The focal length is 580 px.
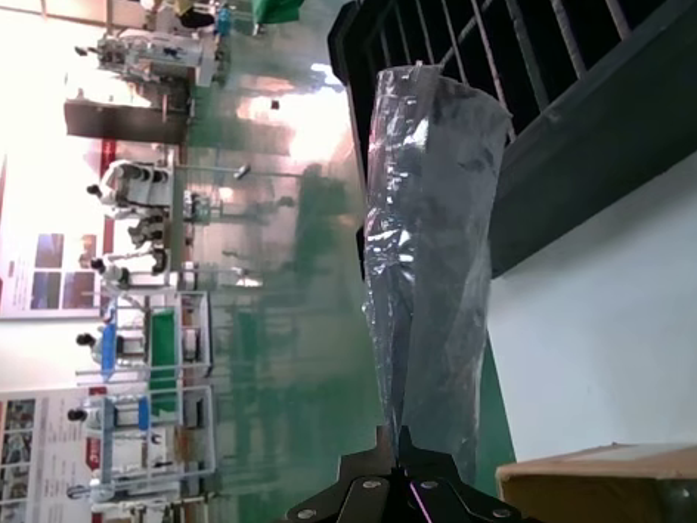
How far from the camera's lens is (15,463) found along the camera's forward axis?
6.371 metres

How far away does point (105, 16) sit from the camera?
22.257 feet

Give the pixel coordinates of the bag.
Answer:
(434, 266)

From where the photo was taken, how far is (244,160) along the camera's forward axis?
536.3 centimetres

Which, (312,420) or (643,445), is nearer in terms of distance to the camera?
(643,445)

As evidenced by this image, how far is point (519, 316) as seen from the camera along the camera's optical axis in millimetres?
618

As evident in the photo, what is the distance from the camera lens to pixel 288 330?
4185 millimetres

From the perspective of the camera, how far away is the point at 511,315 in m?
0.628

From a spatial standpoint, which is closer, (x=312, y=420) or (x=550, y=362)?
(x=550, y=362)

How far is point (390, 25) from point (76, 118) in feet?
23.489

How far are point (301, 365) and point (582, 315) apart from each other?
137.60 inches

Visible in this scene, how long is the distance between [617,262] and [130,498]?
659.4cm

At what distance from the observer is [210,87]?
6.763 metres

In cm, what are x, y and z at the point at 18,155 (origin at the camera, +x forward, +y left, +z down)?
(704.7, 397.8, -127.8)

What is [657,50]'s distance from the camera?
0.301m

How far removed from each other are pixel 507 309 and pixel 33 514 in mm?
7151

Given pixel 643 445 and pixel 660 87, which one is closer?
pixel 660 87

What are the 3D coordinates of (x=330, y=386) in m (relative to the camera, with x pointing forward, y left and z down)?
(3.449, 0.105, 0.729)
